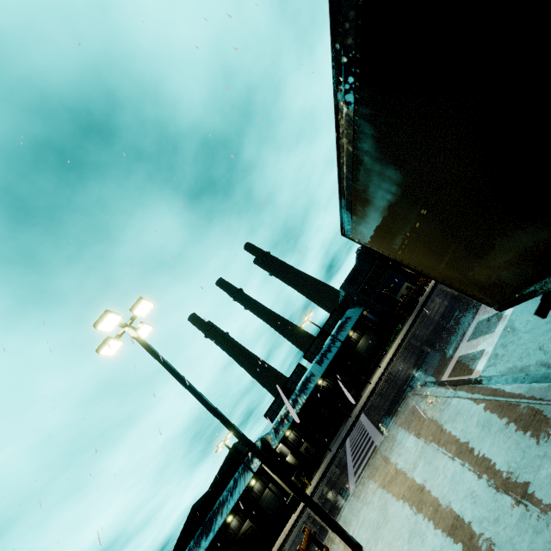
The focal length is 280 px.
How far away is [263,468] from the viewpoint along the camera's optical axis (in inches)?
1458

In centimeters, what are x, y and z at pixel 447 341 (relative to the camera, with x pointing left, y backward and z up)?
(-725, -1163, -278)

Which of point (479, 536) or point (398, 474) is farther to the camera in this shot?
point (398, 474)

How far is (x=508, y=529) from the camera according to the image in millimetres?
3152

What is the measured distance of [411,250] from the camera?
4398 millimetres

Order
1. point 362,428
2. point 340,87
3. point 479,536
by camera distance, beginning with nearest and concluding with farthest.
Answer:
point 340,87
point 479,536
point 362,428

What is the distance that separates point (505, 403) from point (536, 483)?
171 cm

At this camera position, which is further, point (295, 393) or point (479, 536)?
point (295, 393)

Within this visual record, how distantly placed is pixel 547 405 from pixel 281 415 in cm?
4495

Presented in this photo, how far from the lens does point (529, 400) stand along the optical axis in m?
4.05

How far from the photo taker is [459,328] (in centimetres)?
1104

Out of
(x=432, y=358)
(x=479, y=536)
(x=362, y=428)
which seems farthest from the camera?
(x=362, y=428)

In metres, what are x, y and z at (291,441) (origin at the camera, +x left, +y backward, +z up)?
(-2.47, -42.78, -25.74)

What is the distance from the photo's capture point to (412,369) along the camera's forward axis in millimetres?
14938

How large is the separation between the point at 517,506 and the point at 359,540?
584cm

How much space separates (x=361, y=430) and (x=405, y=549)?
53.6 ft

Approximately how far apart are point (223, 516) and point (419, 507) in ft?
119

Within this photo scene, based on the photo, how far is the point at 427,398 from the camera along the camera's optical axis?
8.70 metres

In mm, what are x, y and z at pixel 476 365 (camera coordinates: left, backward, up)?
(-5393, -7391, -2414)

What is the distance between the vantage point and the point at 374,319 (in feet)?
151

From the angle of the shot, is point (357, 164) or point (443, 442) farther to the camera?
point (443, 442)

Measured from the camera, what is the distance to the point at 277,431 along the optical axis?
40719mm

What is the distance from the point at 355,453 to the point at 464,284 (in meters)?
16.5
